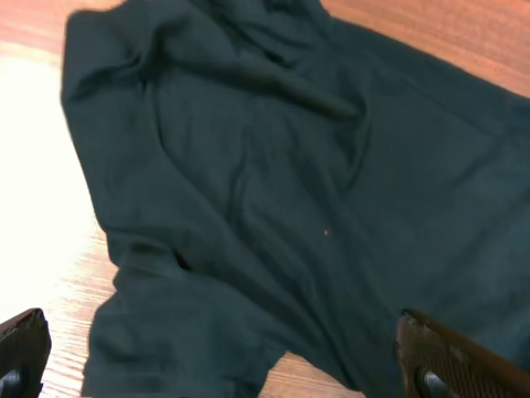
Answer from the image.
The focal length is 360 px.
Please say whether the black garment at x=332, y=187 lies to the right of the robot's hand. -> yep
Along the gripper's forward direction, how far do the fingertips have left to the black garment? No need to be exact. Don't use digits. -> two hundred fifty-one millimetres
